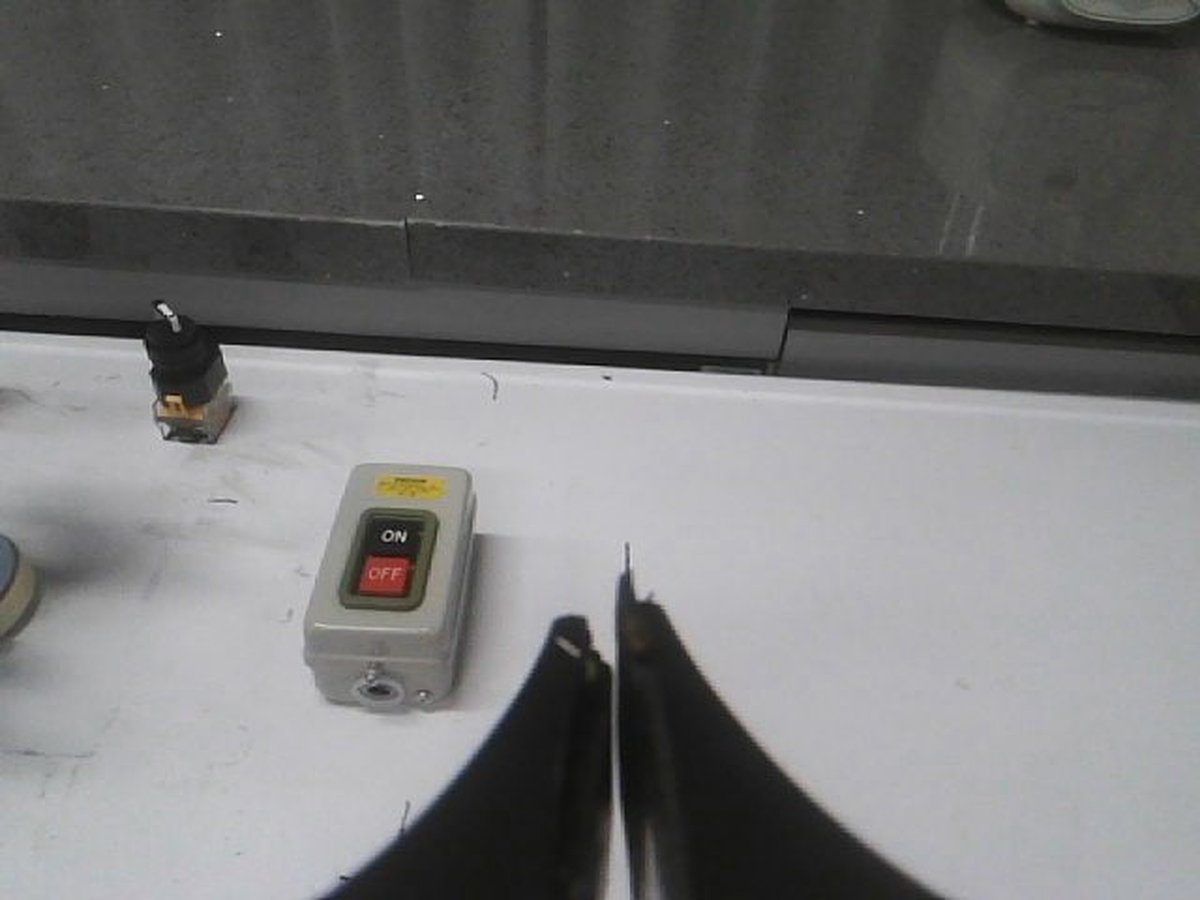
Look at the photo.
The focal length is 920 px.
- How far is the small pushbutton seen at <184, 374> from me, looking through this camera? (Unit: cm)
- 47.6 centimeters.
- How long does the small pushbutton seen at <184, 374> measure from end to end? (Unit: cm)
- 6.9 centimeters.
